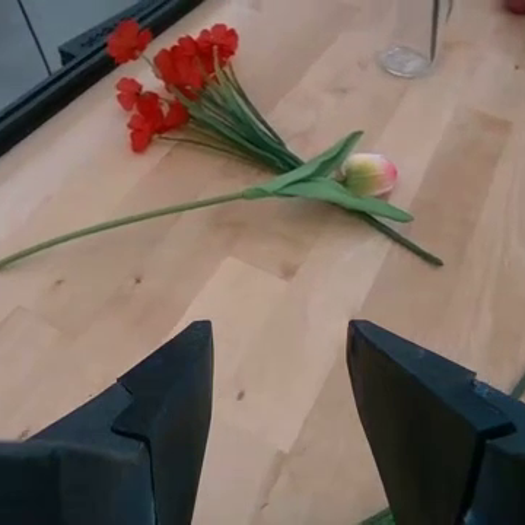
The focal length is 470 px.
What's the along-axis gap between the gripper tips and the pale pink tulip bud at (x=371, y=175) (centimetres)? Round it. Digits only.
24
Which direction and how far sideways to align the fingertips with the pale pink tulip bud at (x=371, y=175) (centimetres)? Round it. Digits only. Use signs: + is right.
8
